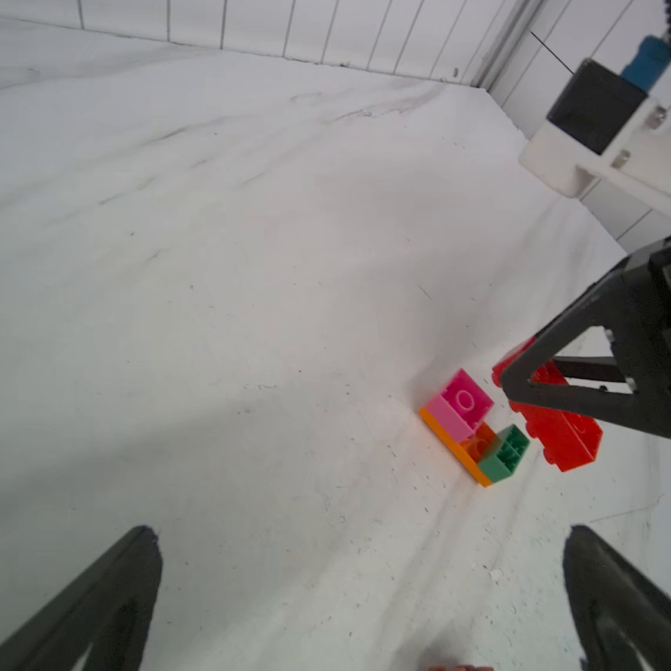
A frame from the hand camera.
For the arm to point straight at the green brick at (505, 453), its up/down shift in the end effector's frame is 4in down.
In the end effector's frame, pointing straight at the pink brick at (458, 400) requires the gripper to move down.
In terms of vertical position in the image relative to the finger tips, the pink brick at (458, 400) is further up.
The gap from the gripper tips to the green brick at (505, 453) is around 7in.
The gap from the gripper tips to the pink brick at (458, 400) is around 7in.
